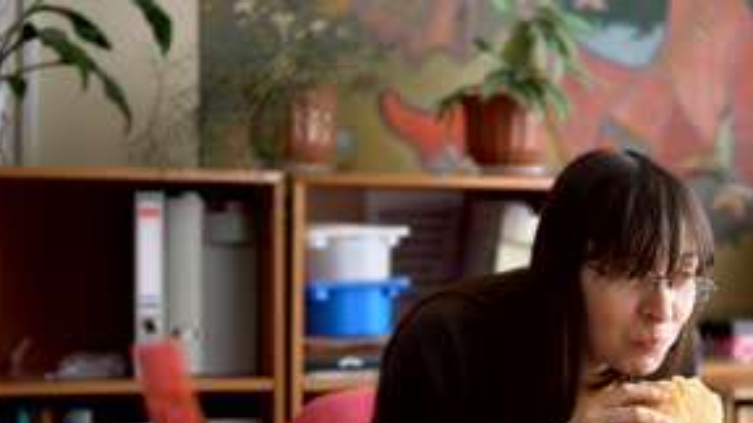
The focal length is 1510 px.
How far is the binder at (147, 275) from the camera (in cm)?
296.1
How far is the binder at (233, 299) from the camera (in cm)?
307.0
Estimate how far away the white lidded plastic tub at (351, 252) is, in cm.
314.5
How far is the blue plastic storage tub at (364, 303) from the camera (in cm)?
313.5
